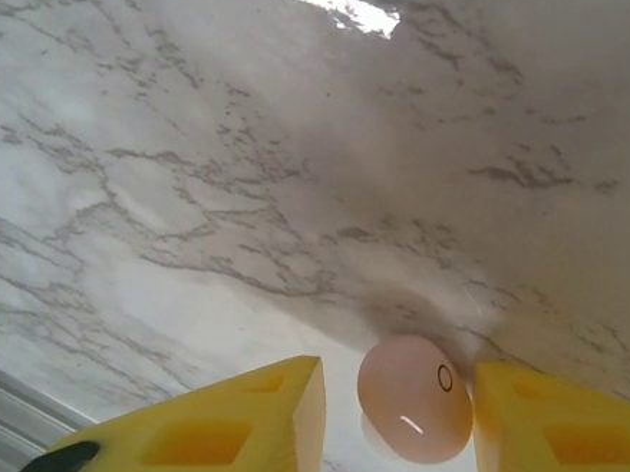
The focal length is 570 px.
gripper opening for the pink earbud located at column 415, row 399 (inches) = 0.6
